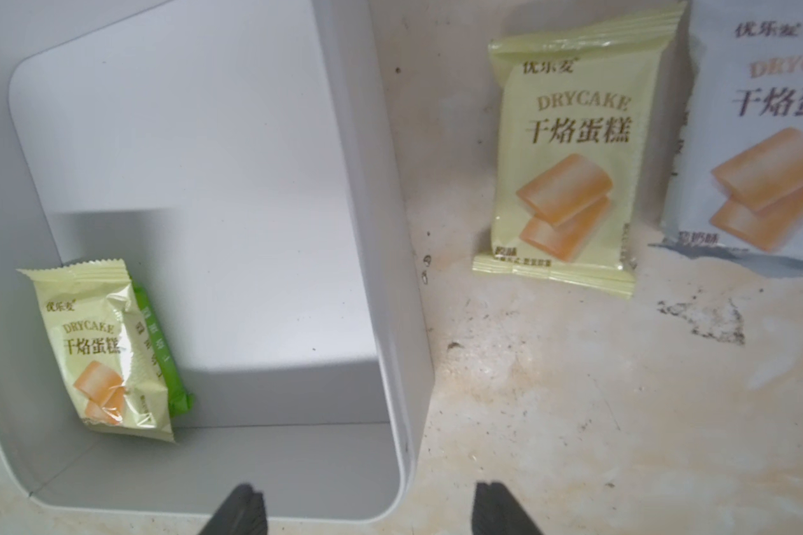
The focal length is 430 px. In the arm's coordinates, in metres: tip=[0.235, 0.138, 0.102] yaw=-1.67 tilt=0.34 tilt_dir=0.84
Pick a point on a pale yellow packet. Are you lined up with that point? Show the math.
Pale yellow packet: pixel (102, 342)
Spot straight below the gripper: (408, 388)
Gap right in the image ≈ -0.138 m
Gap up in the image ≈ -0.016 m (measured parallel to the ground, though from here the point appears above the landing spot)
Image right, in the arm's axes = (cos(yaw), sin(yaw)) = (cos(-1.67), sin(-1.67)) = (-0.099, -0.995)
Image up, in the arm's axes = (-sin(yaw), cos(yaw)) = (0.995, -0.099)
Move = gap right × image right + gap up × image up = -0.138 × (-0.099, -0.995) + (-0.016) × (0.995, -0.099) = (-0.002, 0.139) m
New position = tip + move = (0.235, 0.138) + (-0.002, 0.139) = (0.233, 0.277) m
Distance to move = √((-0.002)² + 0.139²) = 0.139 m
Lined up (within 0.02 m)? 0.139 ≥ 0.02, so no
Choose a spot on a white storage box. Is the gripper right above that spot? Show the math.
White storage box: pixel (135, 104)
Spot straight below the gripper: (408, 388)
Gap right in the image ≈ -0.131 m
Gap up in the image ≈ 0.077 m
Image right, in the arm's axes = (cos(yaw), sin(yaw)) = (cos(-1.67), sin(-1.67)) = (-0.099, -0.995)
Image up, in the arm's axes = (-sin(yaw), cos(yaw)) = (0.995, -0.099)
Move = gap right × image right + gap up × image up = -0.131 × (-0.099, -0.995) + 0.077 × (0.995, -0.099) = (0.090, 0.123) m
New position = tip + move = (0.235, 0.138) + (0.090, 0.123) = (0.325, 0.261) m
Distance to move = √(0.090² + 0.123²) = 0.152 m
Lined up (within 0.02 m)? 0.152 ≥ 0.02, so no
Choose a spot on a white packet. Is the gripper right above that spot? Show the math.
White packet: pixel (802, 19)
Spot straight below the gripper: (408, 388)
Gap right in the image ≈ 0.099 m
Gap up in the image ≈ 0.098 m
Image right, in the arm's axes = (cos(yaw), sin(yaw)) = (cos(-1.67), sin(-1.67)) = (-0.099, -0.995)
Image up, in the arm's axes = (-sin(yaw), cos(yaw)) = (0.995, -0.099)
Move = gap right × image right + gap up × image up = 0.099 × (-0.099, -0.995) + 0.098 × (0.995, -0.099) = (0.088, -0.108) m
New position = tip + move = (0.235, 0.138) + (0.088, -0.108) = (0.323, 0.030) m
Distance to move = √(0.088² + (-0.108)²) = 0.139 m
Lined up (within 0.02 m)? 0.139 ≥ 0.02, so no
